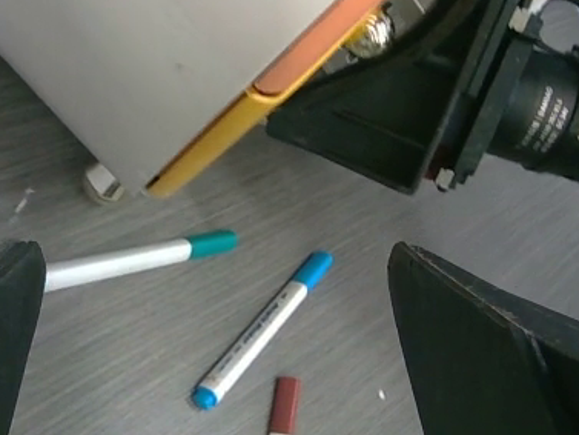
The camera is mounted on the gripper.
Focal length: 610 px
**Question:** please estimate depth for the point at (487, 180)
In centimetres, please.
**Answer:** 51.3 cm or so.

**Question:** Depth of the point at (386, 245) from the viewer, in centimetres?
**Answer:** Close to 42.4 cm.

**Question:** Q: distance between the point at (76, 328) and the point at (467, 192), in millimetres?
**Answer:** Close to 328 mm.

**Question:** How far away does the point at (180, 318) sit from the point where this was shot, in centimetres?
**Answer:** It's about 31.9 cm away.

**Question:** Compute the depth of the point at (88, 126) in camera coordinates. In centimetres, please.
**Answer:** About 21.1 cm from the camera.

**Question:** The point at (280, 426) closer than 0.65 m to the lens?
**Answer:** Yes

